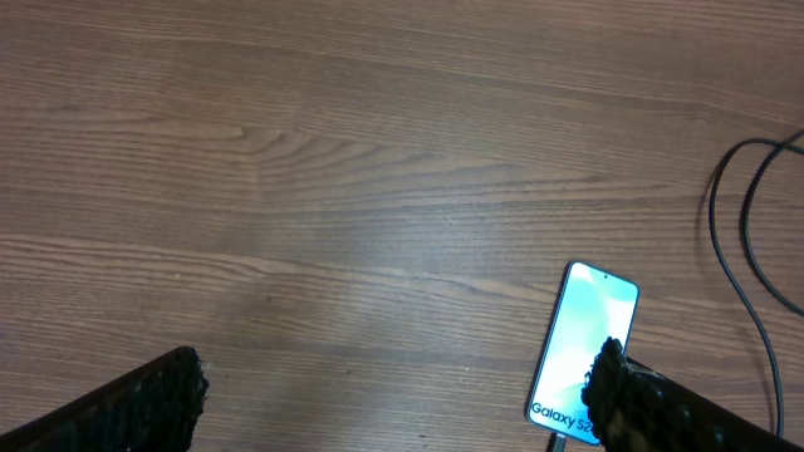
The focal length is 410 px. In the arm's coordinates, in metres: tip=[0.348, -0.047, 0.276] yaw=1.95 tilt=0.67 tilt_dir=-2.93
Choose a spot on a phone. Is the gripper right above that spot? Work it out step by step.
Phone: at (596, 306)
Spot straight below the gripper: (358, 325)
Error right in the image ≈ 0.229 m
Error up in the image ≈ 0.019 m
Image right, in the arm's axes = (cos(yaw), sin(yaw)) = (cos(1.95), sin(1.95)) = (-0.370, 0.929)
Image up, in the arm's axes = (-sin(yaw), cos(yaw)) = (-0.929, -0.370)
Move = error right · image right + error up · image up = 0.229 · (-0.370, 0.929) + 0.019 · (-0.929, -0.370) = (-0.102, 0.206) m
Goal = tip + move = (0.348, -0.047) + (-0.102, 0.206) = (0.246, 0.159) m
Length of the move = √((-0.102)² + 0.206²) = 0.230 m
Lined up (within 0.02 m)? 0.230 ≥ 0.02, so no
